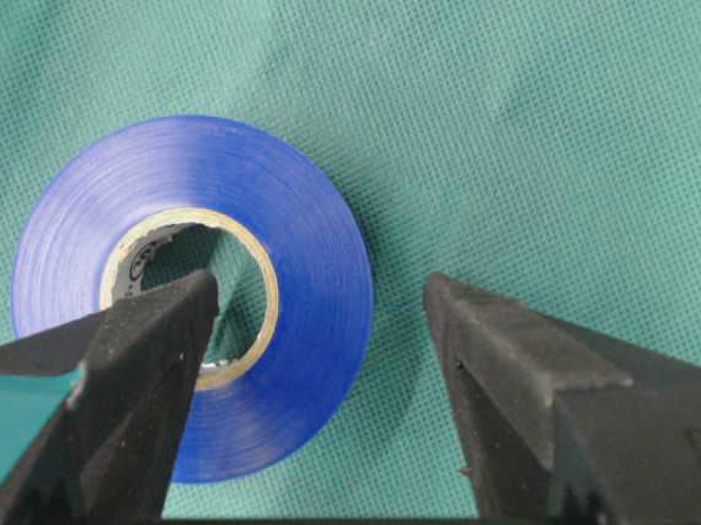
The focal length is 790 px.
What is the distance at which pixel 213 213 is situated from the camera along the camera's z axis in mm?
160

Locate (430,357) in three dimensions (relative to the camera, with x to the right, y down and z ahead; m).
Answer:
(0.018, 0.021, 0.176)

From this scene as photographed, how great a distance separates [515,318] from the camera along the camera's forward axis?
119 mm

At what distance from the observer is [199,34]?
0.179 m

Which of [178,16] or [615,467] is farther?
[178,16]

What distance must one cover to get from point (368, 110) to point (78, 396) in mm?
106

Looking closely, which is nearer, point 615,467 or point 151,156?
point 615,467

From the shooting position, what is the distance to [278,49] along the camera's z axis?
0.584 feet

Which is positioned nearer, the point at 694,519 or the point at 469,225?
the point at 694,519

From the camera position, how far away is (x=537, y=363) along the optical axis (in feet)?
0.330

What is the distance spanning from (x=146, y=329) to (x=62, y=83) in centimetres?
9.2

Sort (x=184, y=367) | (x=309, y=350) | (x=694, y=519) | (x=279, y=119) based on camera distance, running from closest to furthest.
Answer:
(x=694, y=519)
(x=184, y=367)
(x=309, y=350)
(x=279, y=119)

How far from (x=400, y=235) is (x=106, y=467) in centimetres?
8.4

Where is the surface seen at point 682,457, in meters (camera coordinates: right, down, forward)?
(0.033, 0.019, 0.079)

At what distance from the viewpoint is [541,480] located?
11.7 centimetres

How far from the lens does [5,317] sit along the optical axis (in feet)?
0.595

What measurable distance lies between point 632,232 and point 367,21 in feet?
0.244

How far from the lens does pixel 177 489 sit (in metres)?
0.179

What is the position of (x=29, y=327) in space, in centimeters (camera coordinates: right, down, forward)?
(-6.6, 1.3, 16.1)

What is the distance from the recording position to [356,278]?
15.7 cm

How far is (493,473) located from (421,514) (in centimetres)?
5.9

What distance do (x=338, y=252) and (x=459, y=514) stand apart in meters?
0.066

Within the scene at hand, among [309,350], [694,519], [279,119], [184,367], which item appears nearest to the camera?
[694,519]
